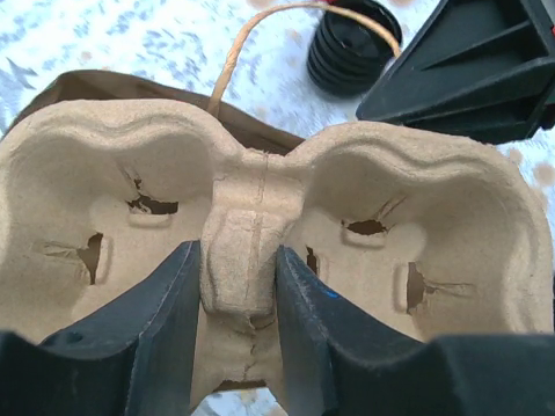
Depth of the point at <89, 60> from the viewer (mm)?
The point at <89, 60> sits about 529 mm away.
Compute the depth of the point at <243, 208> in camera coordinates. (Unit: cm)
14.3 cm from the camera.
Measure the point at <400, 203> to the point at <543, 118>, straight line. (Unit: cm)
Roughly 11.1 cm in a straight line.
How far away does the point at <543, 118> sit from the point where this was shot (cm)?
Approximately 23.2 cm.
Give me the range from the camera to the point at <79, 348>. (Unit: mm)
Roughly 65 mm.
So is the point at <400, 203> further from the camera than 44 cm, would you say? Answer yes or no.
No
